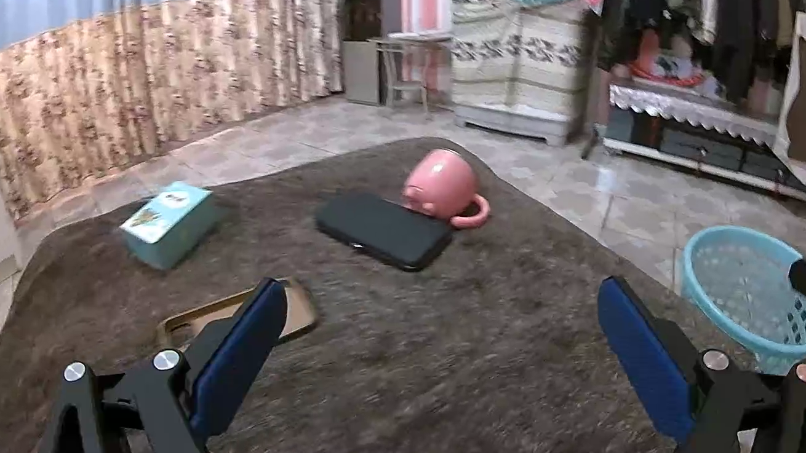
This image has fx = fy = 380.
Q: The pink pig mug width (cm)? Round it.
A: 10 centimeters.
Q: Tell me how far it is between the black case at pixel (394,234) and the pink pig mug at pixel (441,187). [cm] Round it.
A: 8 centimeters.
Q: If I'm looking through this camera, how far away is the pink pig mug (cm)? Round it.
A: 43 centimeters.
